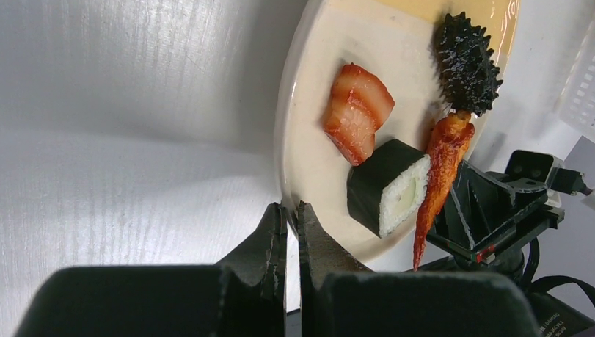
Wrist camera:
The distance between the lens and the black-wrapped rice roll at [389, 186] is 15.6 centimeters.
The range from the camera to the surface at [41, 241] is 12.1 centimeters.
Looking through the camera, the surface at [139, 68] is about 11.2 centimeters away.
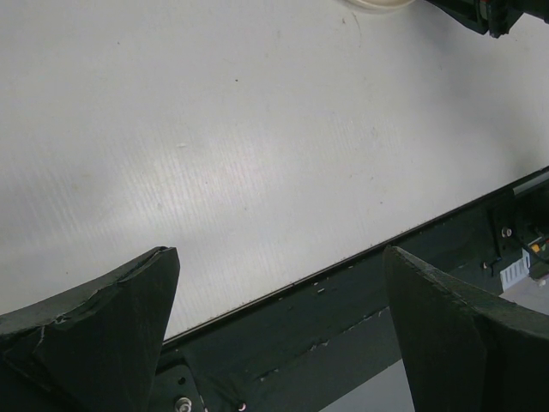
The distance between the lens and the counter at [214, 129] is 32.4 centimeters.
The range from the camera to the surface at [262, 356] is 34.8 centimeters.
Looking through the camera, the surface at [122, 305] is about 10.0 centimeters away.
